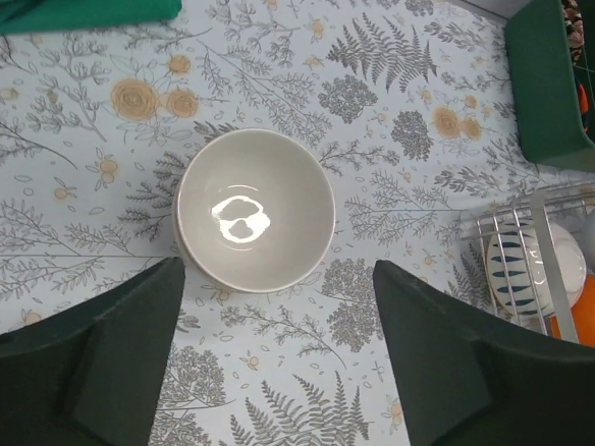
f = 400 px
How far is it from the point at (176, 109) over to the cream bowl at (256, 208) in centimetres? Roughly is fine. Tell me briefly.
Roughly 12 cm in a straight line.
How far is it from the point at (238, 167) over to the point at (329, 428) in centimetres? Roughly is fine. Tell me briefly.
Roughly 25 cm in a straight line.
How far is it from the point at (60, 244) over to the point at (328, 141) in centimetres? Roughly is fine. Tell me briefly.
Roughly 27 cm in a straight line.
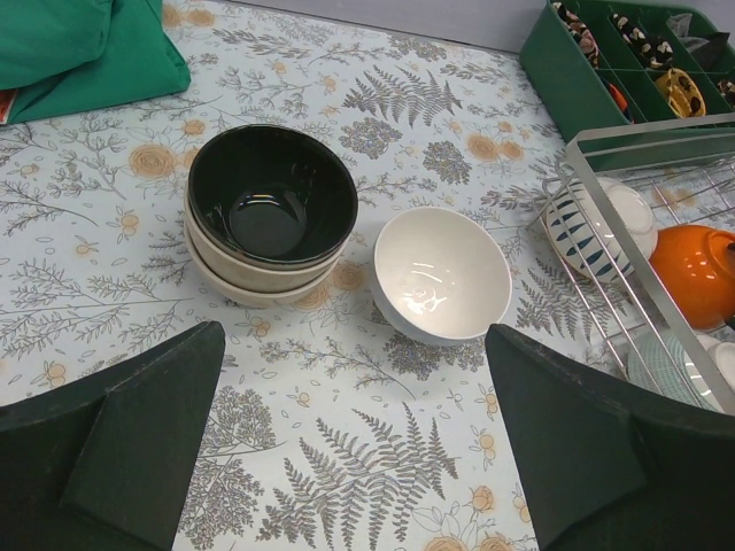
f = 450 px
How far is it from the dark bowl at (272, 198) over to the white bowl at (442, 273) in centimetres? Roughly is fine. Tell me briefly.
Roughly 16 cm in a straight line.
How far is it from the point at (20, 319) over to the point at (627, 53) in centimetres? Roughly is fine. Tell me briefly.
Roughly 73 cm in a straight line.
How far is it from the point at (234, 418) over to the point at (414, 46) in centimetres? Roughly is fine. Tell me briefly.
Roughly 50 cm in a straight line.
